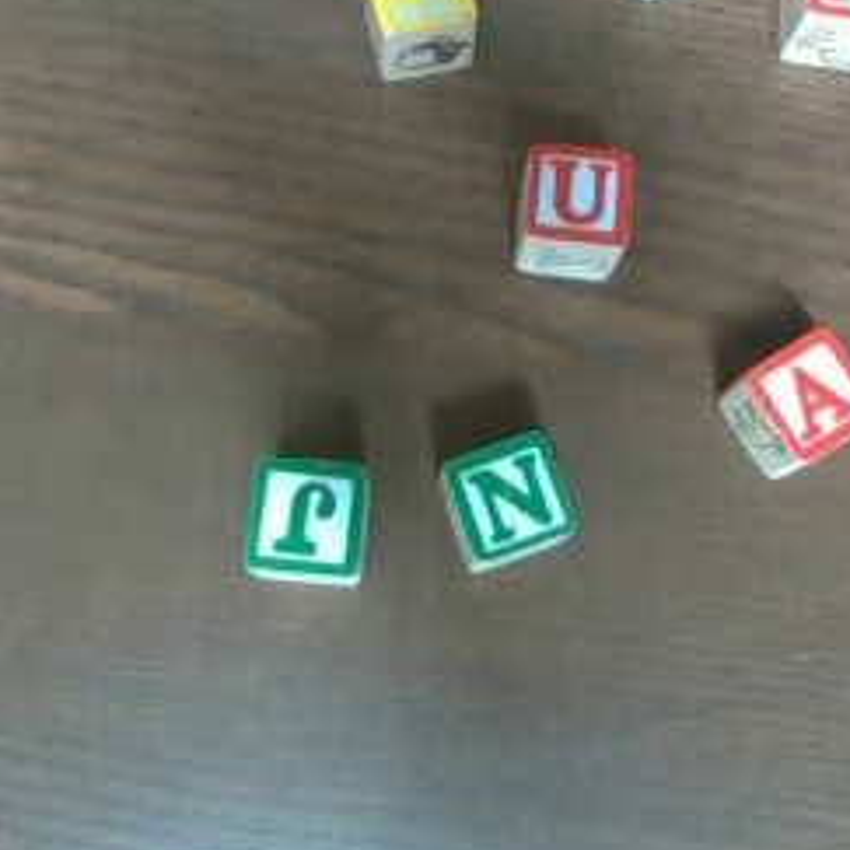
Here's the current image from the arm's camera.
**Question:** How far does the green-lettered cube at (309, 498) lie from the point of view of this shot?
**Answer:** 30.2 centimetres.

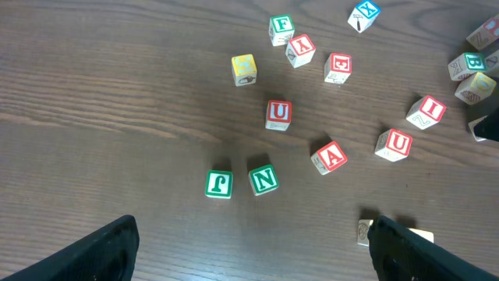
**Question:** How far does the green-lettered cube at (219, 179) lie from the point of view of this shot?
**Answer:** 30.2 centimetres.

